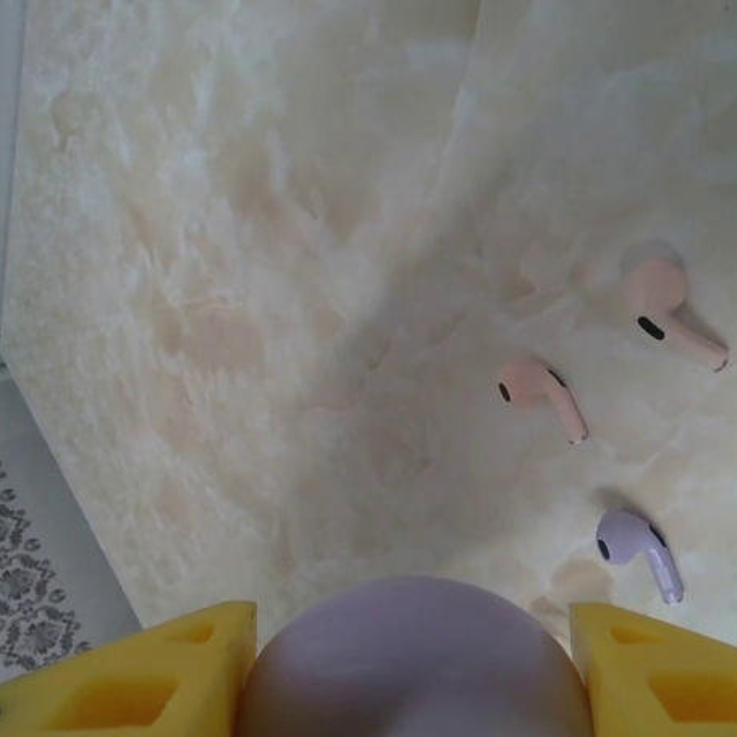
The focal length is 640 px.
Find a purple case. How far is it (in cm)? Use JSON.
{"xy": [411, 703], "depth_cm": 7.3}
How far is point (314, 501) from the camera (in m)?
0.320
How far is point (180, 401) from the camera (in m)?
0.392
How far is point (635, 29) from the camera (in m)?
0.152
